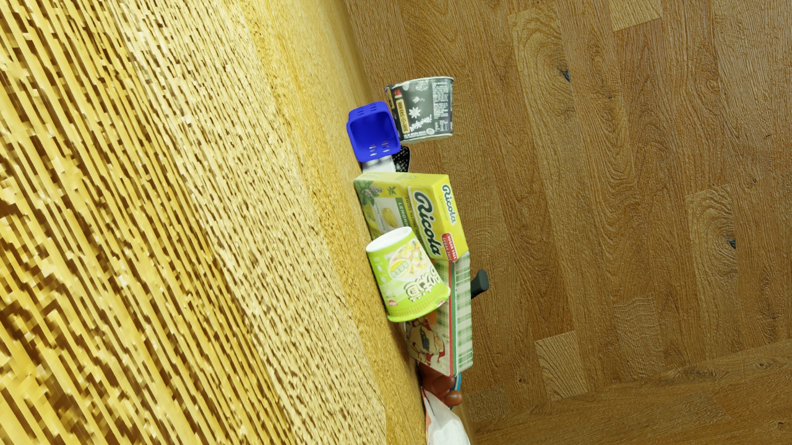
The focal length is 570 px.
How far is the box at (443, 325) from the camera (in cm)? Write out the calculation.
Edges: (438, 259), (442, 374)
Real size ≈ 18.1 cm
Apparent size = √((442 - 438)² + (374 - 259)²) = 115 px
Depth = focal length × real size / apparent size = 570 × 18.1 / 115 = 89.7 cm
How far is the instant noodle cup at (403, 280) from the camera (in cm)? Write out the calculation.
Edges: (388, 232), (424, 315)
Real size ≈ 12.8 cm
Apparent size = √((424 - 388)² + (315 - 232)²) = 90 px
Depth = focal length × real size / apparent size = 570 × 12.8 / 90 = 81.1 cm
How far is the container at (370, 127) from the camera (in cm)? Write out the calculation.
Edges: (363, 105), (381, 157)
Real size ≈ 10.4 cm
Apparent size = √((381 - 363)² + (157 - 105)²) = 55 px
Depth = focal length × real size / apparent size = 570 × 10.4 / 55 = 107.8 cm
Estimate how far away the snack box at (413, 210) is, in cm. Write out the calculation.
Edges: (354, 180), (467, 250)
Real size ≈ 19.6 cm
Apparent size = √((467 - 354)² + (250 - 180)²) = 133 px
Depth = focal length × real size / apparent size = 570 × 19.6 / 133 = 84.0 cm
